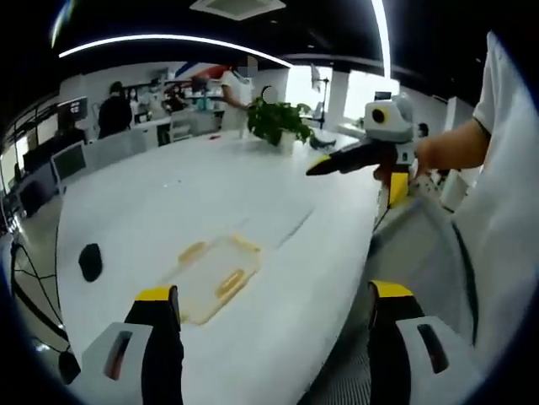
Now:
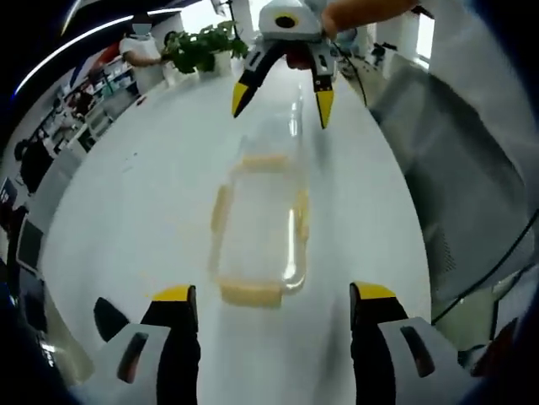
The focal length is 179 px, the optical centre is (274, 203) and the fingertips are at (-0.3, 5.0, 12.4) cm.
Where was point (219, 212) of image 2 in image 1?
[190, 253]
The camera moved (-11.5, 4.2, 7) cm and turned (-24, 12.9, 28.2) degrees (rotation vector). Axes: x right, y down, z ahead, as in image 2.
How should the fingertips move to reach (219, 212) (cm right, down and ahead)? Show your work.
Match in image 1: (190, 253)
Lens distortion: too large to triangulate
Estimated depth ~ 23.4 cm
Right of the camera ~ -7.4 cm
Down from the camera ~ 1.2 cm
Offset = (right, down, depth) - fingertips = (-7.4, 1.2, 23.4) - (-0.3, 5.0, 12.4) = (-7.1, -3.8, 11.0) cm
Between the fingers? no
